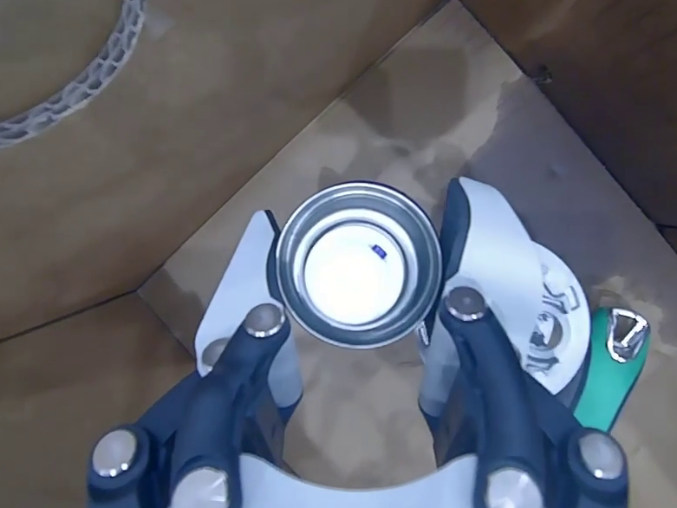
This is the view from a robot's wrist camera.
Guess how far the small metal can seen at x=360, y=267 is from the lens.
10.1cm
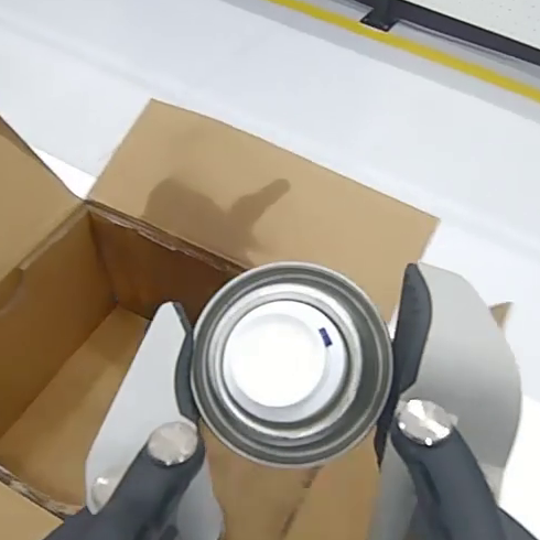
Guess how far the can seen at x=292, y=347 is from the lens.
10.8cm
